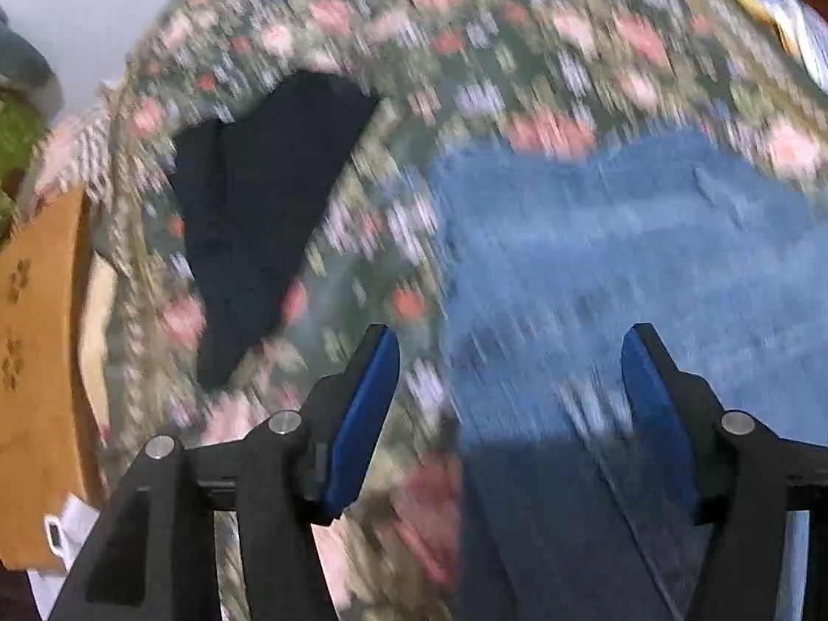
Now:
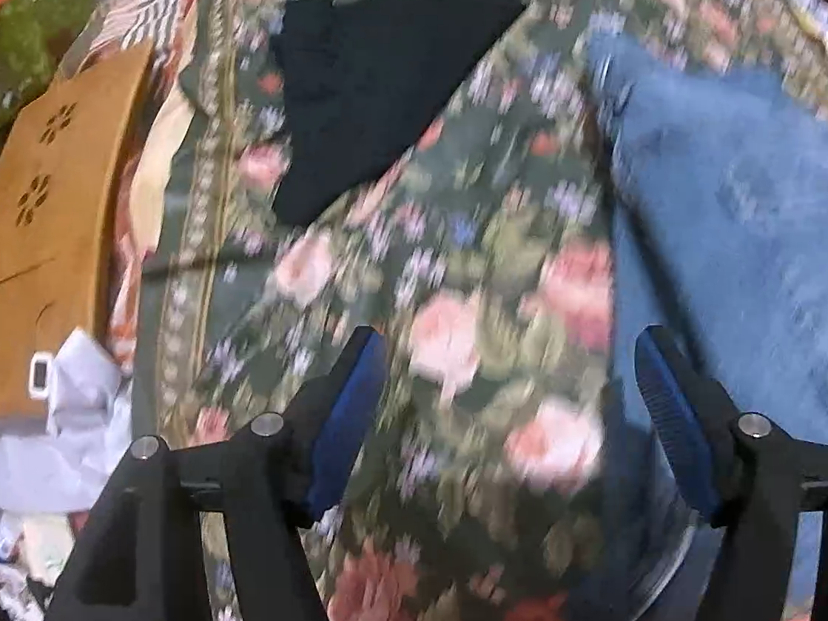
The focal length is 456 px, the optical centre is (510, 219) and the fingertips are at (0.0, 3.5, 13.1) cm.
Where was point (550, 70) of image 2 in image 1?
[406, 196]
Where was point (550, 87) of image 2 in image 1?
[412, 218]
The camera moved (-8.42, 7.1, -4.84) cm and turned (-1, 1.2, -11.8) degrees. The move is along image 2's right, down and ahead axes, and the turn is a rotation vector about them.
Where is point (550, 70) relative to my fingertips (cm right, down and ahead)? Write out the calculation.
Same point in image 1: (406, 196)
Lens distortion: small
Without the rotation = (406, 196) rotated by (1, -1.2, 11.8) degrees = (404, 166)
Shift in x = 404 - 550 = -146 px
Pixels from centre = 404 - 510 = -106 px
Depth = (focal length × move right - pixels from centre × move ahead) / shift = (456 × (-8.42) - (-106) × (-4.84)) / (-146) = (-3839.52 - 513.04) / (-146) = -4352.56 / (-146) = 29.8 cm
Right of the camera ≈ 2.7 cm
Down from the camera ≈ -10.1 cm
From the fingertips = (right, down, depth) - fingertips = (2.7, -10.1, 29.8) - (0.0, 3.5, 13.1) = (2.7, -13.6, 16.7) cm
Is that point where the fingertips would close? no
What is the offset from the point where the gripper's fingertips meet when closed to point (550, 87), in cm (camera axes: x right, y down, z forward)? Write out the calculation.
Same point in image 1: (412, 218)
Lens distortion: small
Without the rotation = (412, 218) rotated by (1, -1.2, 11.8) degrees = (405, 189)
Shift in x = 405 - 550 = -145 px
Pixels from centre = 405 - 510 = -105 px
Depth = (focal length × move right - pixels from centre × move ahead) / shift = (456 × (-8.42) - (-105) × (-4.84)) / (-145) = (-3839.52 - 508.2) / (-145) = -4347.72 / (-145) = 30.0 cm
Right of the camera ≈ 2.7 cm
Down from the camera ≈ -8.9 cm
From the fingertips = (right, down, depth) - fingertips = (2.7, -8.9, 30.0) - (0.0, 3.5, 13.1) = (2.7, -12.4, 16.9) cm
Is that point where the fingertips would close? no
